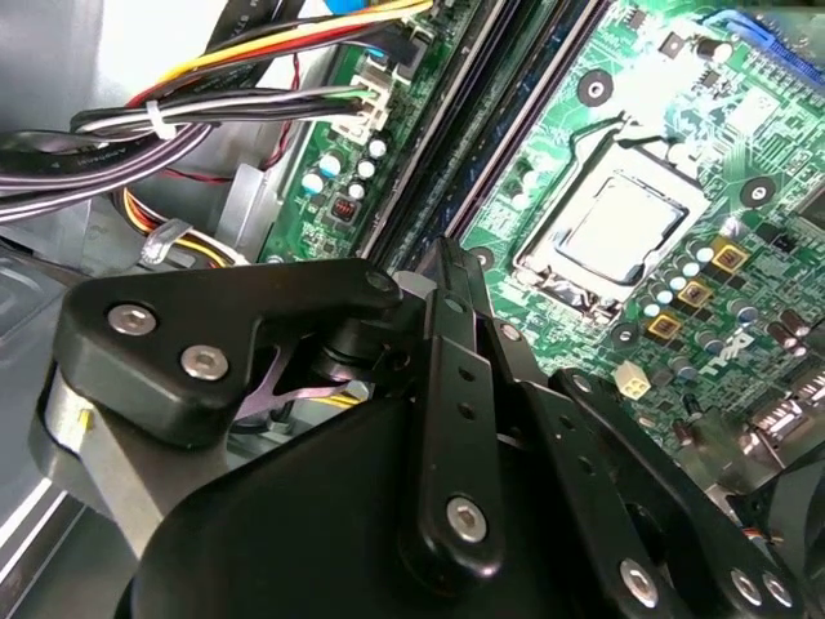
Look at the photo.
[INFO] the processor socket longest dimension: 7.3 centimeters.
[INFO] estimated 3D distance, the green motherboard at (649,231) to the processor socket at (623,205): 1.5 centimeters.
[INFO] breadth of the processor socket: 5.1 centimeters.
